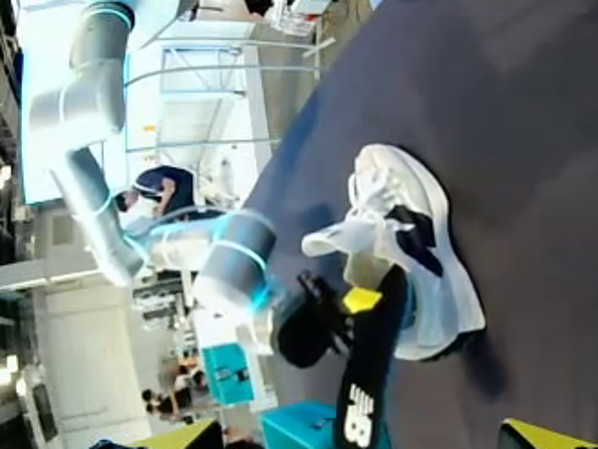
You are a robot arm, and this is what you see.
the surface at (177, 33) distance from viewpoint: 3.248 metres.
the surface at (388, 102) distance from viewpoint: 0.537 metres.
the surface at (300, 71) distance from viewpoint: 2.626 metres.
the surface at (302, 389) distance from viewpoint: 0.950 metres.
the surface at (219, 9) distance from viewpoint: 2.878 metres.
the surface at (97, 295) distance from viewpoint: 6.035 metres.
